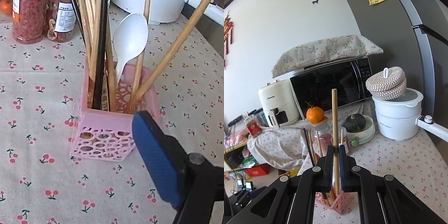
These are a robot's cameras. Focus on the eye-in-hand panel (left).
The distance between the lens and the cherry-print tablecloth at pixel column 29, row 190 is 9.0 inches.
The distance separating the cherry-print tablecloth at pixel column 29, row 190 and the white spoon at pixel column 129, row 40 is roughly 7.7 inches.
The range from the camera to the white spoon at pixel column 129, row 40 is 8.9 inches.
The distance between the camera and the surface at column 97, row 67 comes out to 8.5 inches.
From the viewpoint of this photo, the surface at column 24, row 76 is 12.4 inches away.
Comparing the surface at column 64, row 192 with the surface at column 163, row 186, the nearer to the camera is the surface at column 163, row 186.
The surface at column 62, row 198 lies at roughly 9.3 inches from the camera.
